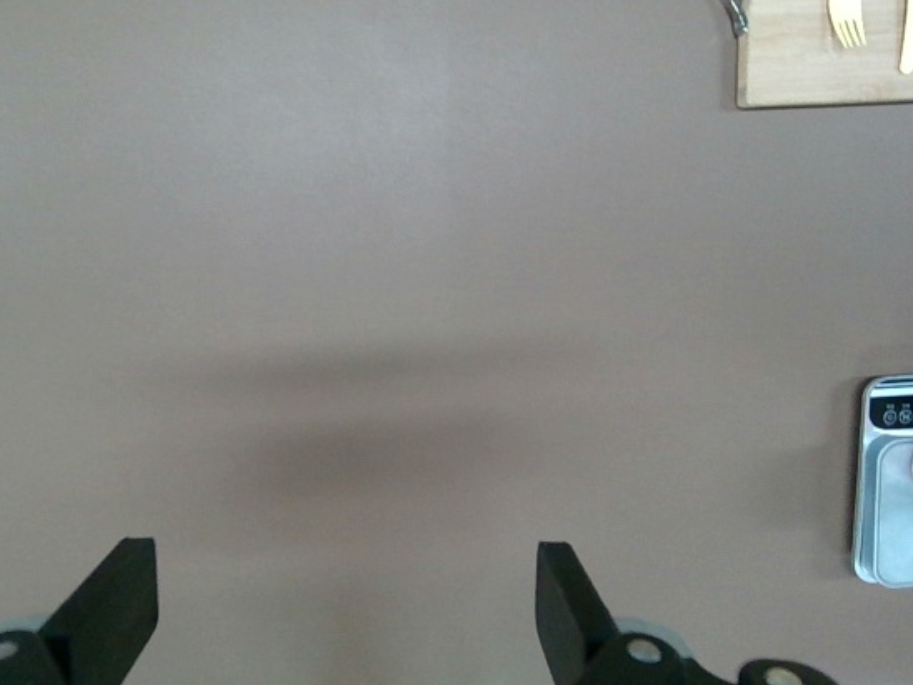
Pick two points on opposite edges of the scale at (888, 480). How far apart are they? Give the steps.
Real size ≈ 19.9 cm
Opposite edges: (884, 377), (884, 585)
Apparent size = 585 − 377 = 208 px
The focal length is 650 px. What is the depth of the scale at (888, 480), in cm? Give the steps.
Distance = focal length × real size ÷ apparent size = 650 × 19.9 ÷ 208 = 62.2 cm
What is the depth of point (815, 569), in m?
0.631
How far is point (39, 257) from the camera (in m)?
0.564
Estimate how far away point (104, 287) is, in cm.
57.0
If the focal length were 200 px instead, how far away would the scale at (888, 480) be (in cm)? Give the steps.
Distance = focal length × real size ÷ apparent size = 200 × 19.9 ÷ 208 = 19.1 cm
